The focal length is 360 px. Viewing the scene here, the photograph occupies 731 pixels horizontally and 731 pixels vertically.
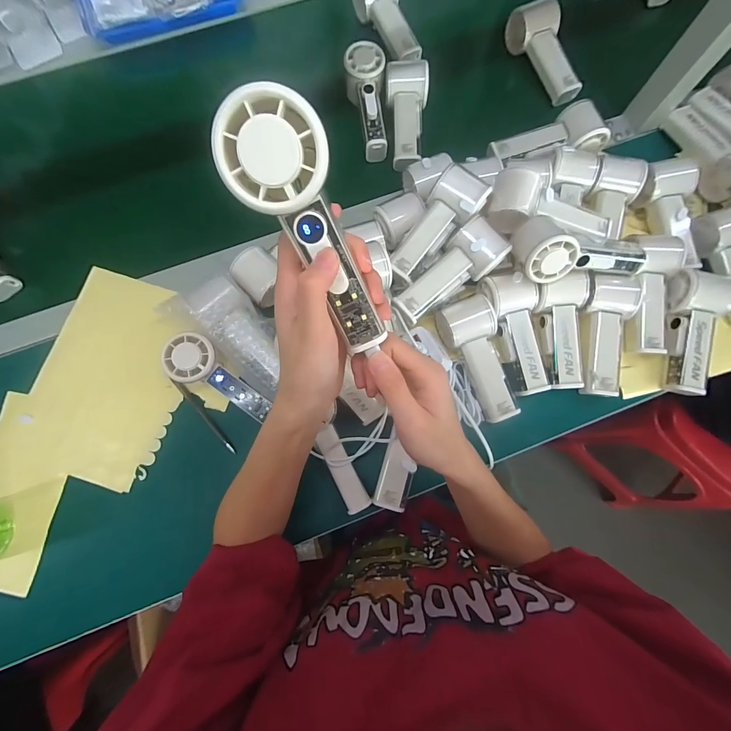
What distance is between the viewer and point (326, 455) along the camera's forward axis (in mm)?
399

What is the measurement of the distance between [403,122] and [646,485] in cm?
112.5

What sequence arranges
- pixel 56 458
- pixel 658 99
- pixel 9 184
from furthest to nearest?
pixel 9 184 > pixel 658 99 > pixel 56 458

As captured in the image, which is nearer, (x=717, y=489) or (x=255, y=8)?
(x=255, y=8)

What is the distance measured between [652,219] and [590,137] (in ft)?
0.464

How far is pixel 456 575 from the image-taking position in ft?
1.053

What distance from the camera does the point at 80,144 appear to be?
740 mm

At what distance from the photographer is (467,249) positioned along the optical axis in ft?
1.372

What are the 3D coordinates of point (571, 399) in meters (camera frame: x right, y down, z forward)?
(0.263, 0.044, 0.464)

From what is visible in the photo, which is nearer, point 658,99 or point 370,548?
point 370,548

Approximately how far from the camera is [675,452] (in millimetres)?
768

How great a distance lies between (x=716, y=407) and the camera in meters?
0.679

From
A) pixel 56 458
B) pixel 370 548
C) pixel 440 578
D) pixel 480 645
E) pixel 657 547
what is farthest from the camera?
pixel 657 547

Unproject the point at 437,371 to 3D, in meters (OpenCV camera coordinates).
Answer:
(0.050, 0.004, 0.253)

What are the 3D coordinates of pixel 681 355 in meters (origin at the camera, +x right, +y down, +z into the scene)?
(0.392, -0.012, 0.450)

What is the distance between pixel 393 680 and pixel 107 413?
444mm

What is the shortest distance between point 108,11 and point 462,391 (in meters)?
0.766

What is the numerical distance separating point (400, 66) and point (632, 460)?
109.8 cm

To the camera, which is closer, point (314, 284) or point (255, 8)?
point (314, 284)

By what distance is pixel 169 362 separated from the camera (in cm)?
40.6

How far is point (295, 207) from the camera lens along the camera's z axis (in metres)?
0.198

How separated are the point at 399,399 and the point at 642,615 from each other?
226mm

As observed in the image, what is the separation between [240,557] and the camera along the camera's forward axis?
0.332m
